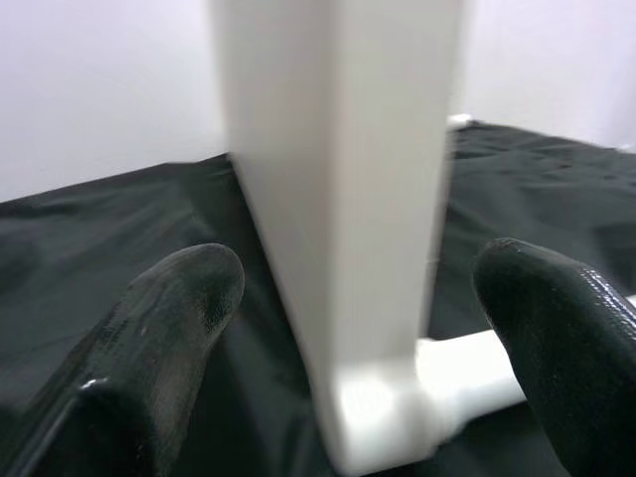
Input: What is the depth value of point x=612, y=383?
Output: 59 millimeters
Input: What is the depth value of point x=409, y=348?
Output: 169 millimeters
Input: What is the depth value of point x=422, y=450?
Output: 169 millimeters
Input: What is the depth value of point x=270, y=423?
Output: 197 millimeters
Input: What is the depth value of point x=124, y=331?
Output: 62 millimeters
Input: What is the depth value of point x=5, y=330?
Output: 277 millimeters
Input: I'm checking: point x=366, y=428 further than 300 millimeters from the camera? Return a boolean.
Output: False
